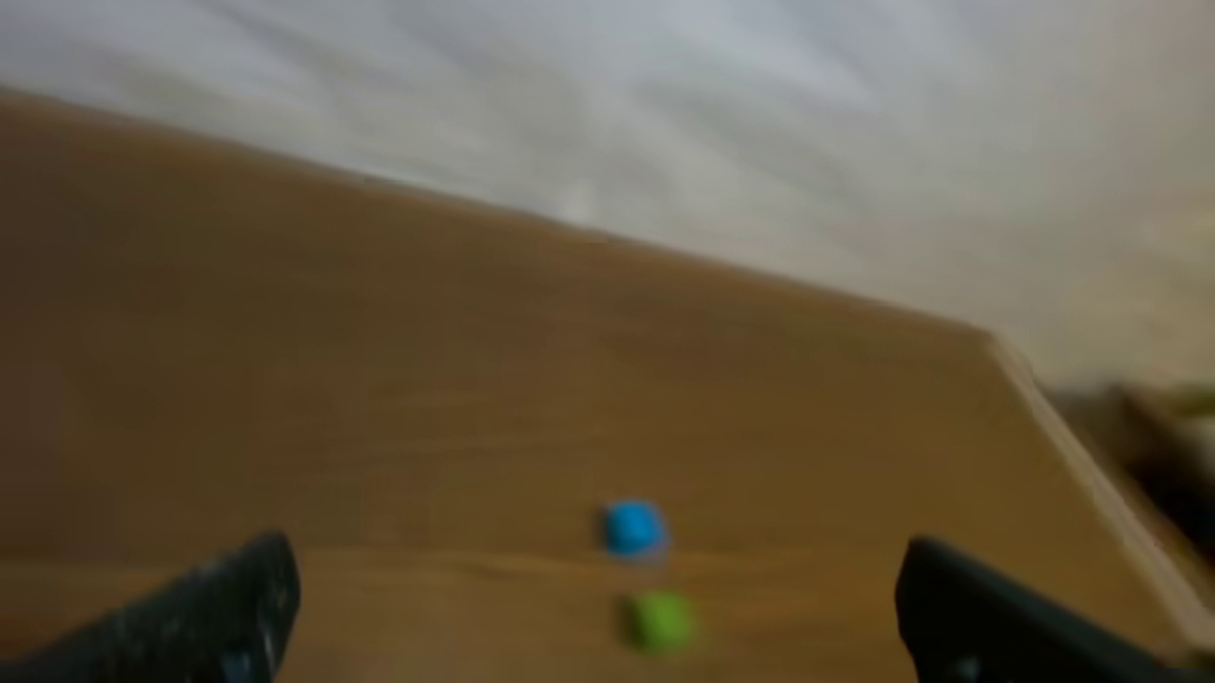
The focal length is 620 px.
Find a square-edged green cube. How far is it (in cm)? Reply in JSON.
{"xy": [665, 627], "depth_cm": 35.8}
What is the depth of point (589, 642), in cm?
35.7
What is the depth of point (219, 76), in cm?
50.3
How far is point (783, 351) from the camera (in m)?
0.68
